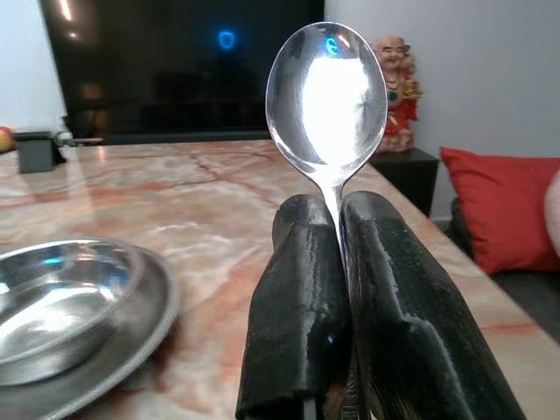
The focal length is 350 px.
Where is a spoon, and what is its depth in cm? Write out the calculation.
Location: (325, 97)
Opposite edges: (265, 103), (376, 147)
Size in pixels = √((376 - 265)² + (147 - 103)²) = 119 px
Actual size ≈ 4.1 cm
Distance from the camera = focal length · actual size / size in pixels = 350 · 4.1 / 119 = 12.1 cm
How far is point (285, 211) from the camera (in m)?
0.09
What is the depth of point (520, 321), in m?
0.28
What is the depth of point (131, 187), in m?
0.60
